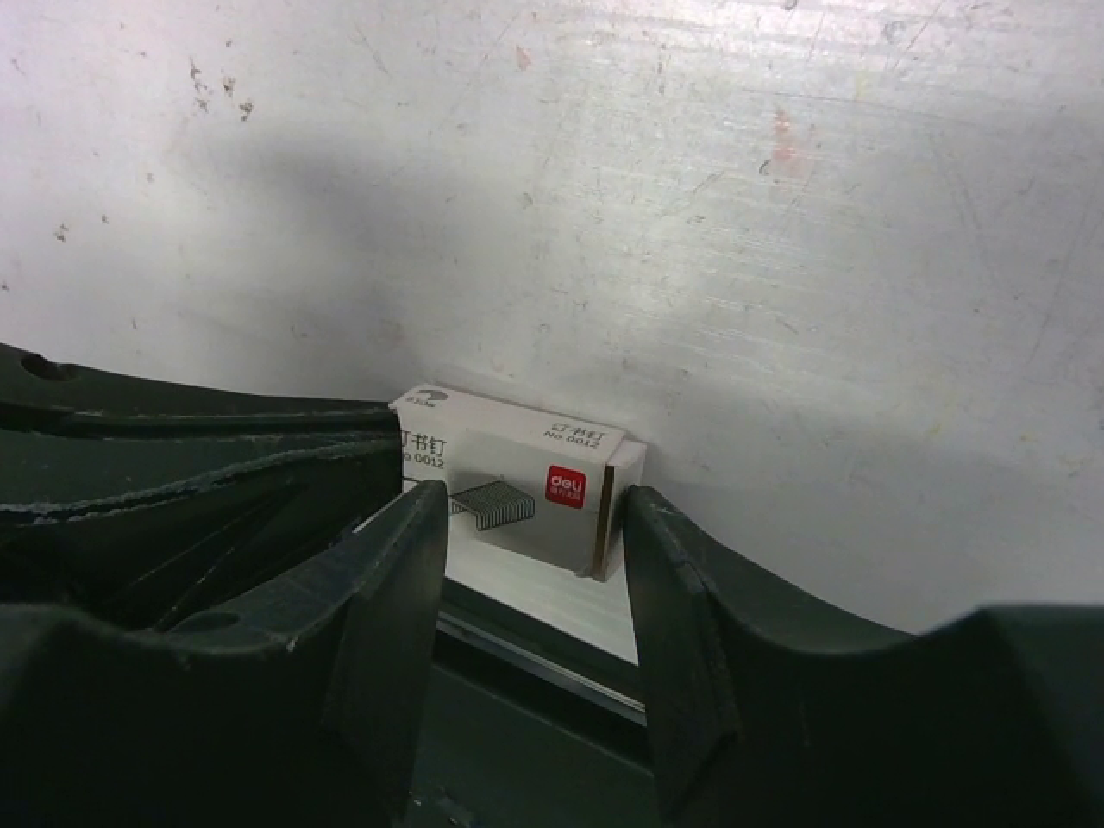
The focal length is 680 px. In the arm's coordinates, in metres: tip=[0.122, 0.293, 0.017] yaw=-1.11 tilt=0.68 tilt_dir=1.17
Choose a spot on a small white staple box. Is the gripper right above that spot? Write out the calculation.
Small white staple box: pixel (535, 478)
Going straight down, the gripper lands at: (535, 497)
Gap right in the picture ≈ 0.002 m
Gap up in the picture ≈ 0.007 m
Picture right, in the arm's axes = (cos(yaw), sin(yaw)) = (cos(-1.11), sin(-1.11)) = (0.445, -0.896)
Picture up, in the arm's axes = (-sin(yaw), cos(yaw)) = (0.896, 0.445)
Move = gap right × picture right + gap up × picture up = 0.002 × (0.445, -0.896) + 0.007 × (0.896, 0.445) = (0.007, 0.001) m
Goal = tip + move = (0.122, 0.293) + (0.007, 0.001) = (0.129, 0.294) m
Length of the move = √(0.007² + 0.001²) = 0.007 m
Lined up (within 0.02 m)? 0.007 < 0.02, so yes
